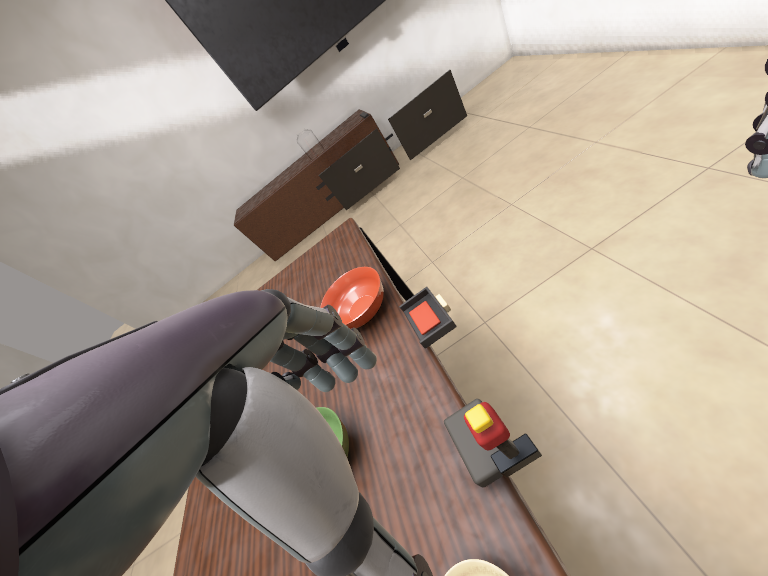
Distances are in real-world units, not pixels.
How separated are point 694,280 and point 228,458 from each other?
1606 mm

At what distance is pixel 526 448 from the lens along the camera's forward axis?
385 millimetres

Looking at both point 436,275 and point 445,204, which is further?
point 445,204

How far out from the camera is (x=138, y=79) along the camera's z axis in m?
2.462

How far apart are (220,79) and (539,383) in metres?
3.259

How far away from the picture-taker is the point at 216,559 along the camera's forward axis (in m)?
0.595

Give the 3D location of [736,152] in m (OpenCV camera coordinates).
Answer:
(1.551, -0.596, 1.352)

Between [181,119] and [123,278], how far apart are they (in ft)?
5.898

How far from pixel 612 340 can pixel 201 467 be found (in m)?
1.434

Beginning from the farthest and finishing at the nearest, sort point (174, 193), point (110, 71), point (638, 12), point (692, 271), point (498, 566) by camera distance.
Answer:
point (174, 193) > point (110, 71) > point (638, 12) > point (692, 271) > point (498, 566)

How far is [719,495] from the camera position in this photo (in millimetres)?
817

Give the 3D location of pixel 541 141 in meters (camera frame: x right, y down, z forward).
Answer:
(1.088, -1.012, 2.122)

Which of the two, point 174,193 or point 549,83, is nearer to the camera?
point 549,83

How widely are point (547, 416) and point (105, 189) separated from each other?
3.803 meters

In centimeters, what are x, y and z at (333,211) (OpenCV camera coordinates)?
(-51.9, -78.6, 315.7)

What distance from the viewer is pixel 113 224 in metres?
2.967

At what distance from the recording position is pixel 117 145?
2649mm

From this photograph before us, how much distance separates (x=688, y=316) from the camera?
1.088 m

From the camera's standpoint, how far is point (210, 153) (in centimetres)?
288.8

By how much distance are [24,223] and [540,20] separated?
491.0 cm

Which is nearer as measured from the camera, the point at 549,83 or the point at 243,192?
the point at 549,83

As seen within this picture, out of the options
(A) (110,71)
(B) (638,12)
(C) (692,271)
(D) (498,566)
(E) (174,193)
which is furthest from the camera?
(E) (174,193)

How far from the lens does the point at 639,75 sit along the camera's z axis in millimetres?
1997
